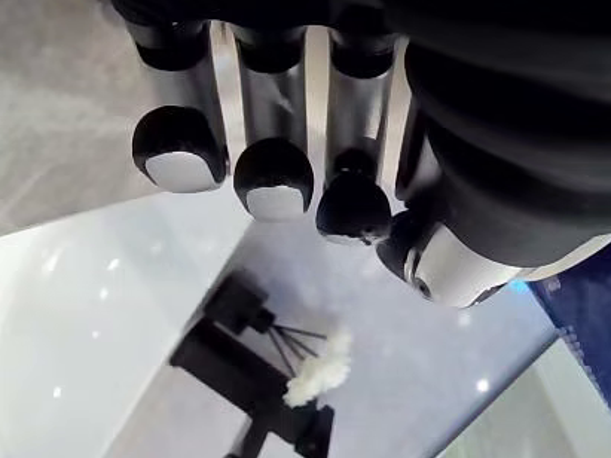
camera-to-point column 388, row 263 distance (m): 0.12
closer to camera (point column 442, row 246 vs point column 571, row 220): point column 571, row 220
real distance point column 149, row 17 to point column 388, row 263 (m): 0.08
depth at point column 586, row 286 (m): 0.16
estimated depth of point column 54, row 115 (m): 0.08
